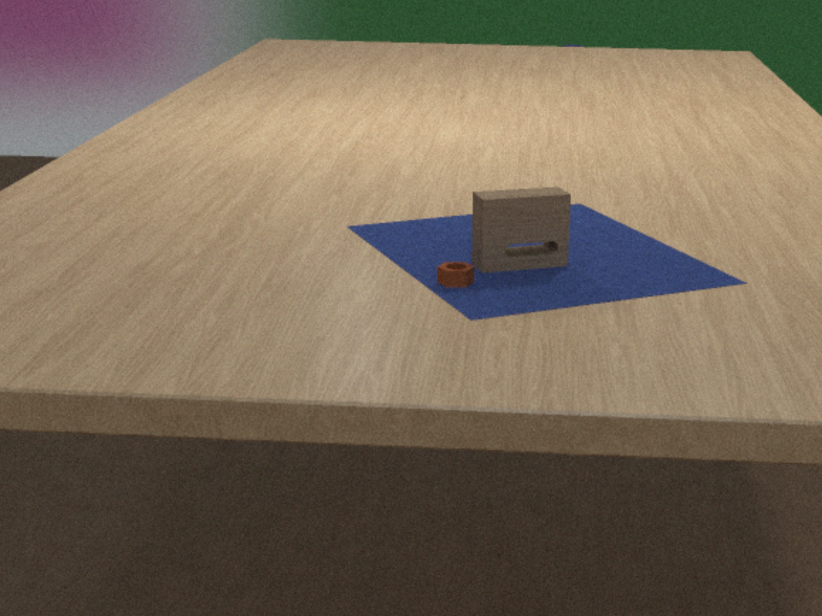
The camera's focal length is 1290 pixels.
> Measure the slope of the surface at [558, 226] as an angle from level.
Approx. 90 degrees.
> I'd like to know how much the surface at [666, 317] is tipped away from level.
Approx. 0 degrees.
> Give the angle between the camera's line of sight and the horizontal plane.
Approx. 19 degrees.
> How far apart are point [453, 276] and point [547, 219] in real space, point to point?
Approx. 10cm.
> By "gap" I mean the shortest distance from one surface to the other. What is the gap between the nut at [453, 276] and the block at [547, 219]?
Approx. 2cm.
